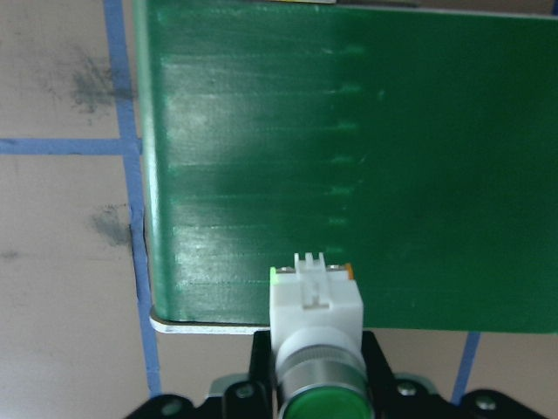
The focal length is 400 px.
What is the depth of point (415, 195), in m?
0.18
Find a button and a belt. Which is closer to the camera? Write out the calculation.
Button: at (316, 340), depth ≈ 12.4 cm
Belt: at (367, 157), depth ≈ 17.7 cm
Comparison: 12.4 < 17.7
Closer to the camera: button
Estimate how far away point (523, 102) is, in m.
0.17
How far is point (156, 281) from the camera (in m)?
0.20
